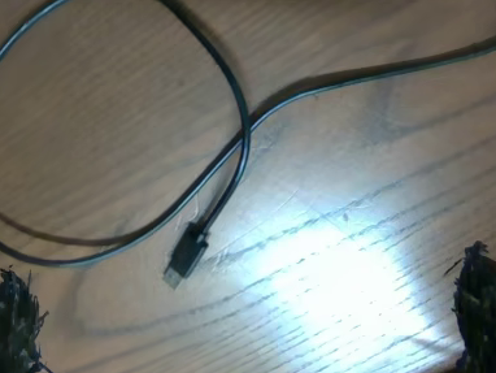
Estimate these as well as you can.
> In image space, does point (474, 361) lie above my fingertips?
No.
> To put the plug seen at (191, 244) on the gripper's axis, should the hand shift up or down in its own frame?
You'd move down.
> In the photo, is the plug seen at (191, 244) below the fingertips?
No.
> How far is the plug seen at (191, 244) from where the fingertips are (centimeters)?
Estimated at 16.6 centimeters.
